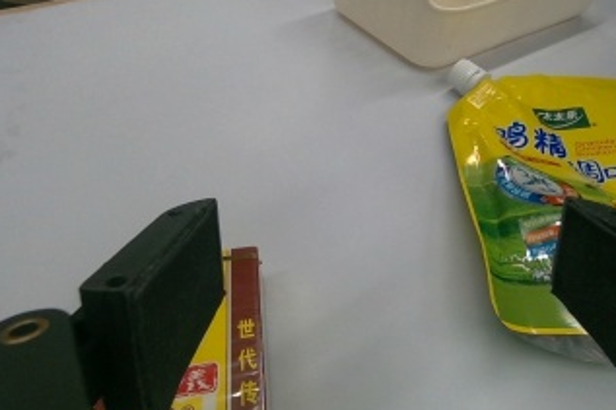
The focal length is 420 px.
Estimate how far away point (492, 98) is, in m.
0.264
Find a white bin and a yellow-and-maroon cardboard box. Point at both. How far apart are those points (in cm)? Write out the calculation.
White bin: at (444, 10), depth ≈ 26.6 cm
Yellow-and-maroon cardboard box: at (220, 403), depth ≈ 13.0 cm
Gap in the image plane ≈ 20.8 cm
Depth gap = 26.6 - 13.0 = 13.6 cm
Total distance = √(gap in the image plane² + depth gap²) = √(20.8² + 13.6²) = 24.9 cm
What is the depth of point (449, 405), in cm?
15.5
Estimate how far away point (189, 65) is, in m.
0.300
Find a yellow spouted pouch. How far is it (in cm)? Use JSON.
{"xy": [558, 138], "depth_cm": 25.4}
